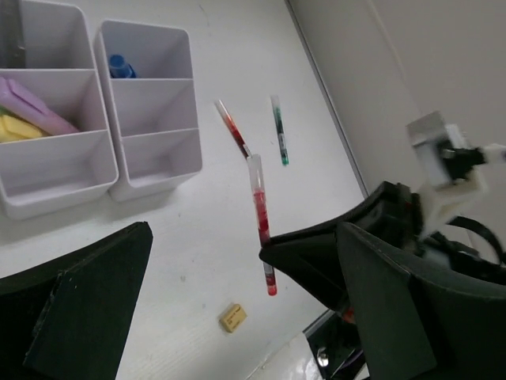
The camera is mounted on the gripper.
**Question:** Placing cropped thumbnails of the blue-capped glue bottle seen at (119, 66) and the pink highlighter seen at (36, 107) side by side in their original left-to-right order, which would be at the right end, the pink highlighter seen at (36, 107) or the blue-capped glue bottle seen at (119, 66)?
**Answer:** the blue-capped glue bottle

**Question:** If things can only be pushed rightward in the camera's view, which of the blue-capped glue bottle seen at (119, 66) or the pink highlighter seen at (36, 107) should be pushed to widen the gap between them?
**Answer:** the blue-capped glue bottle

